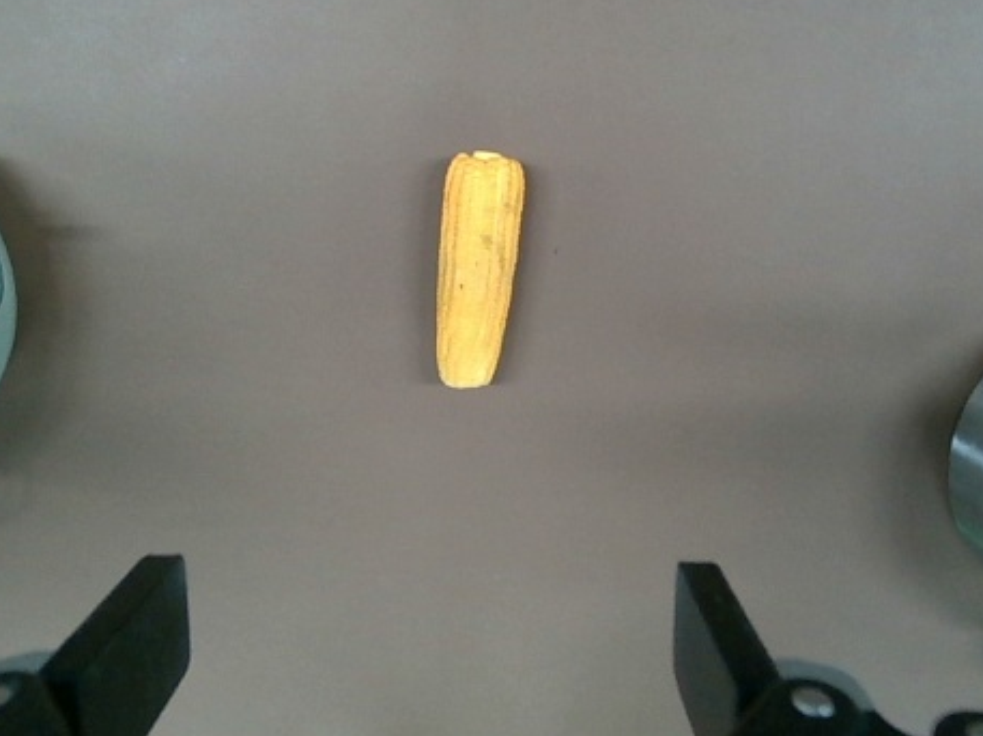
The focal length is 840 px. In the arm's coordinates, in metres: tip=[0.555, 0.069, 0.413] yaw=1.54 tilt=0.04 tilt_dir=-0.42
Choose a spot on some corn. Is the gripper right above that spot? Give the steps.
Corn: at (482, 270)
Going straight down, the gripper lands at: (480, 281)
Gap right in the image ≈ 0.002 m
Gap up in the image ≈ 0.007 m
Image right, in the arm's axes = (cos(yaw), sin(yaw)) = (cos(1.54), sin(1.54)) = (0.031, 1.000)
Image up, in the arm's axes = (-sin(yaw), cos(yaw)) = (-1.000, 0.031)
Move = gap right × image right + gap up × image up = 0.002 × (0.031, 1.000) + 0.007 × (-1.000, 0.031) = (-0.007, 0.002) m
New position = tip + move = (0.555, 0.069) + (-0.007, 0.002) = (0.548, 0.071) m
Length of the move = √((-0.007)² + 0.002²) = 0.007 m
Lined up (within 0.02 m)? 0.007 < 0.02, so yes
